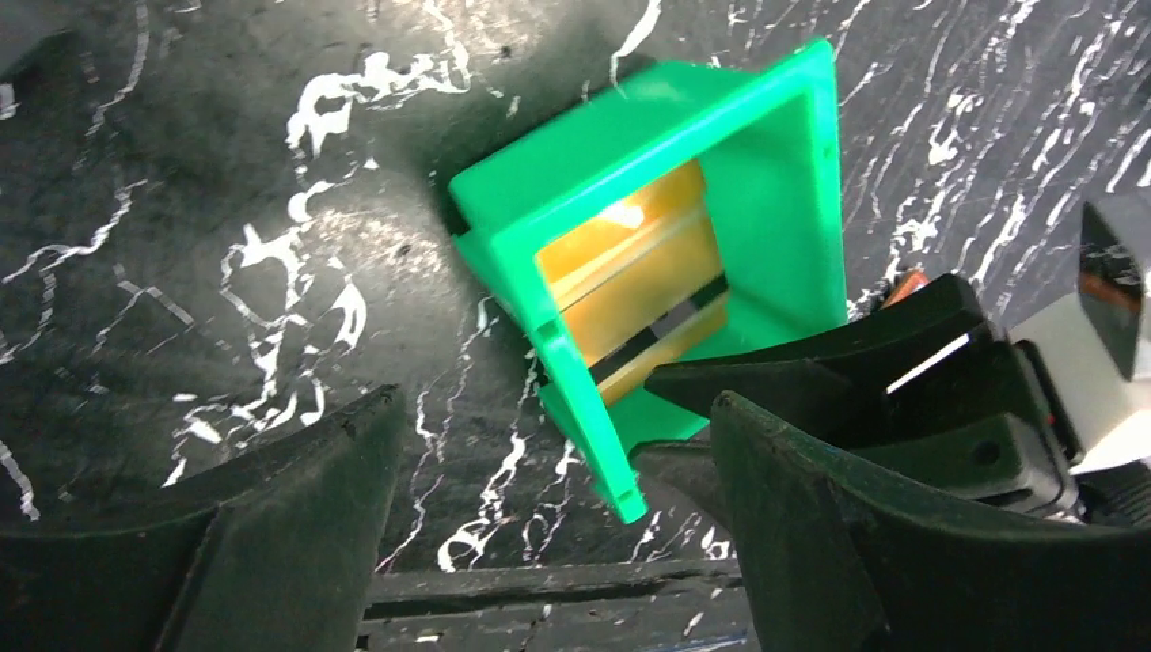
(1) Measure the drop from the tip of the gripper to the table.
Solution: 107 millimeters
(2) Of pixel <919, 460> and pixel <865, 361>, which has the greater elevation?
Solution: pixel <919, 460>
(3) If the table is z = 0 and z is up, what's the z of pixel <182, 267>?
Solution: 0 millimeters
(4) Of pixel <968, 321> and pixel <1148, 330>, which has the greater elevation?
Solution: pixel <1148, 330>
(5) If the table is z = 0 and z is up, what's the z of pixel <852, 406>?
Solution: 103 millimeters
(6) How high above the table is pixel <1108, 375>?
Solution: 162 millimeters
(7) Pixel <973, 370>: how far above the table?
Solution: 133 millimeters
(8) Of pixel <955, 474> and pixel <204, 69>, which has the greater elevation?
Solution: pixel <955, 474>
